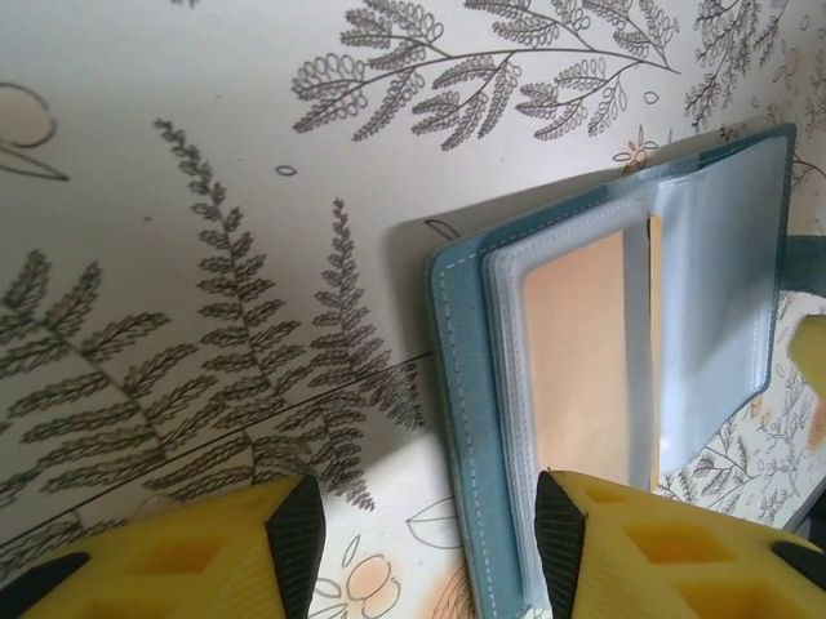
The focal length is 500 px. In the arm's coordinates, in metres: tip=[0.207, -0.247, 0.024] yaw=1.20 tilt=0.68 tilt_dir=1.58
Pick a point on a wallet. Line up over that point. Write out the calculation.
Wallet: pixel (603, 323)
Going straight down, the gripper lands at: (390, 467)
Offset right in the picture ≈ 0.053 m
Offset up in the picture ≈ 0.025 m
Picture right, in the arm's axes = (cos(yaw), sin(yaw)) = (cos(1.20), sin(1.20)) = (0.362, 0.932)
Picture up, in the arm's axes = (-sin(yaw), cos(yaw)) = (-0.932, 0.362)
Move = offset right · picture right + offset up · picture up = 0.053 · (0.362, 0.932) + 0.025 · (-0.932, 0.362) = (-0.004, 0.058) m
Goal = tip + move = (0.207, -0.247) + (-0.004, 0.058) = (0.203, -0.189) m
Length of the move = √((-0.004)² + 0.058²) = 0.058 m
Lined up already (within 0.02 m)? 0.058 ≥ 0.02, so no
